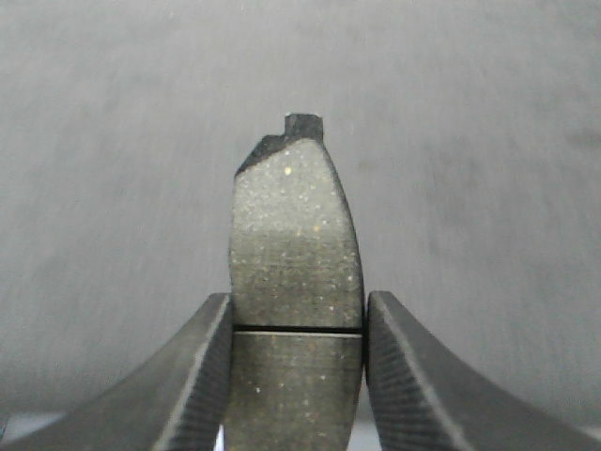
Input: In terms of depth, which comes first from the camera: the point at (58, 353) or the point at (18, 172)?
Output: the point at (58, 353)
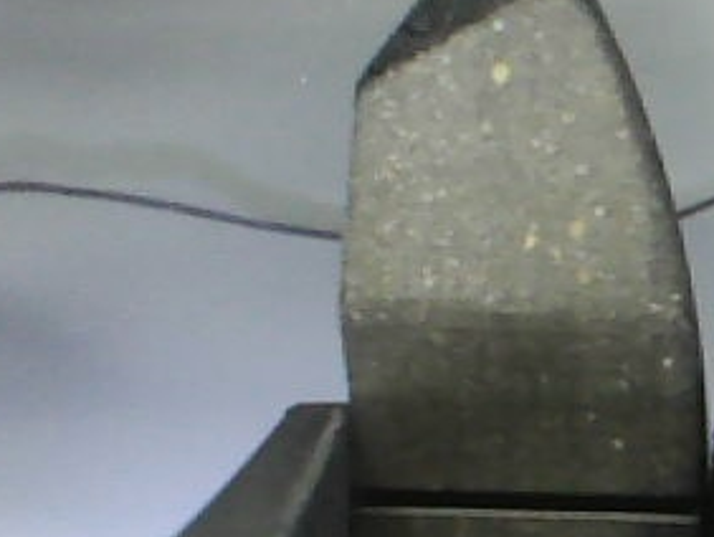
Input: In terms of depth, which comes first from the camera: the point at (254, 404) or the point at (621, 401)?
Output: the point at (621, 401)
